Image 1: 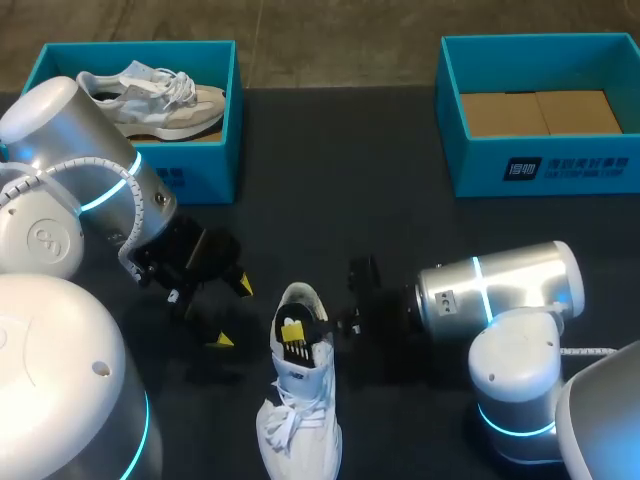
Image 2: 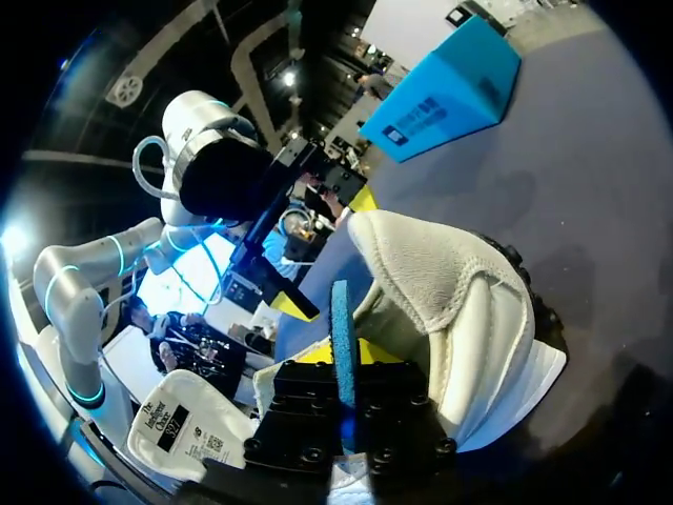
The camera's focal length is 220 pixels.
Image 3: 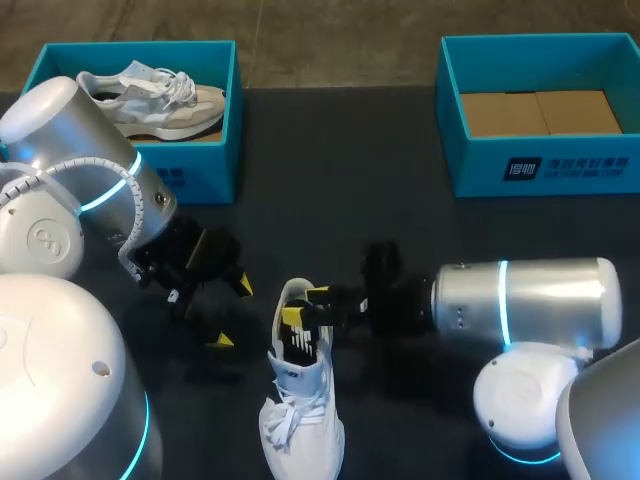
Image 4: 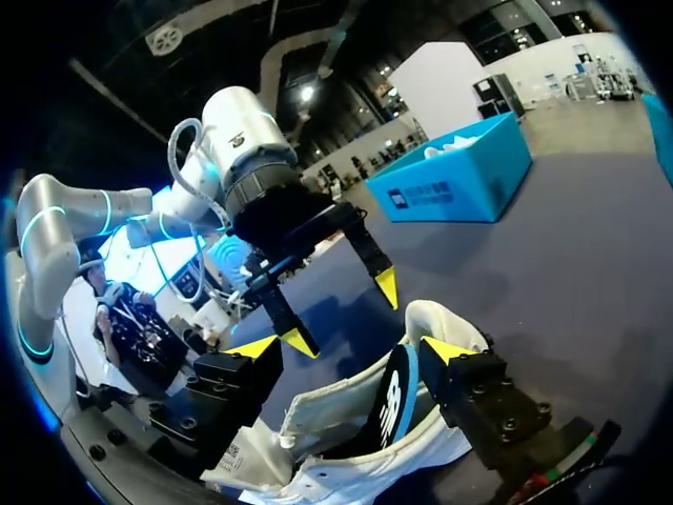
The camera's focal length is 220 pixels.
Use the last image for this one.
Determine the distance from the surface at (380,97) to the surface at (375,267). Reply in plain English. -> They're about 7.615 m apart.
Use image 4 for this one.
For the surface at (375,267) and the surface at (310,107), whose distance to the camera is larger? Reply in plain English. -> The surface at (310,107) is further away.
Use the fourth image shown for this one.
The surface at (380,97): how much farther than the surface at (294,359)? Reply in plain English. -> By about 5.330 m.
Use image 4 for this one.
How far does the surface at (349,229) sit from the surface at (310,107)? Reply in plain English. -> That's roughly 7.929 m.
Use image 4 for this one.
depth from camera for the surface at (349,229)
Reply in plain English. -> Roughly 0.207 m from the viewpoint.
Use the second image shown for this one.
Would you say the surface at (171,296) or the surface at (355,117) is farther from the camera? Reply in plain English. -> Farther: the surface at (355,117)
